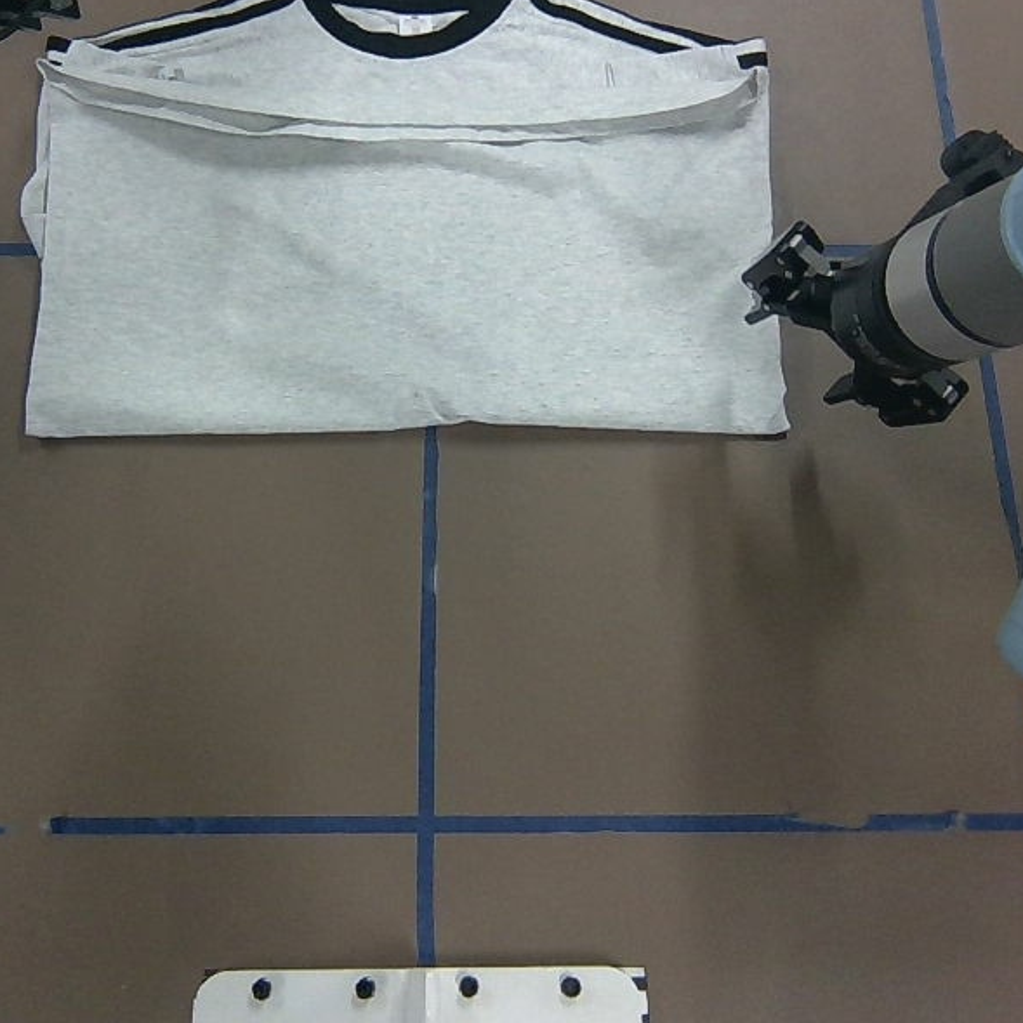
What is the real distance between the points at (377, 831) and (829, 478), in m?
0.384
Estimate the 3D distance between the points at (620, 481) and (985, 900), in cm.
33.9
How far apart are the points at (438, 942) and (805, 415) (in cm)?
42.4
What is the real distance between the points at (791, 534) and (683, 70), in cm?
37.0
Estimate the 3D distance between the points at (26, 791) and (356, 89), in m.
0.547
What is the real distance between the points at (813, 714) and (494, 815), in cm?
21.7
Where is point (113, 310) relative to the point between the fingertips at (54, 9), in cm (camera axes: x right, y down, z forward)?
2.6, 19.9, 4.7
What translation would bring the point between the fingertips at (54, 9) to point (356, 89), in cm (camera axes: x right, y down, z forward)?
19.4, 2.5, 11.3
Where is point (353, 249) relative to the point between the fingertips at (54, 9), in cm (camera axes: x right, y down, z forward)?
19.5, 15.3, 7.1
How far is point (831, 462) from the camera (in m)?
0.848
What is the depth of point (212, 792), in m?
0.762
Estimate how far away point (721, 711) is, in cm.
78.6
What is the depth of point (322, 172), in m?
0.918
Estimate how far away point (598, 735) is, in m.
0.779
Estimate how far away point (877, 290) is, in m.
0.642
